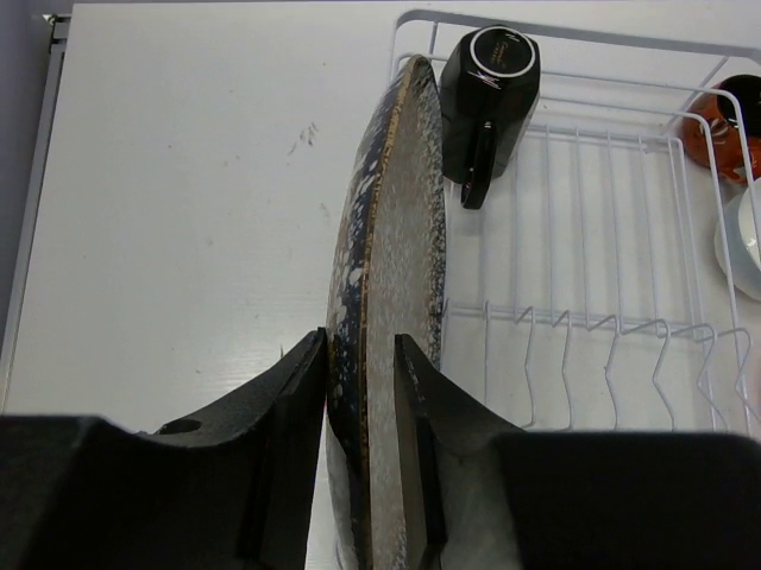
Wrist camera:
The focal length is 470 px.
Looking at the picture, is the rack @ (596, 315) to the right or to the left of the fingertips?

right

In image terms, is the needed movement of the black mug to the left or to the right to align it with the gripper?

left

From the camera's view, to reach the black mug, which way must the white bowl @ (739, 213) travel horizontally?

left

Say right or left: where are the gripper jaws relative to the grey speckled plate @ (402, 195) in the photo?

left

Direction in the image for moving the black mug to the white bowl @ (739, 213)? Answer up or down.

down

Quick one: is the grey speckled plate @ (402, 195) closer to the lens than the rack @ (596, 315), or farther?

closer

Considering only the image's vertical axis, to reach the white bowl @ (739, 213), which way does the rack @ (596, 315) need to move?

up

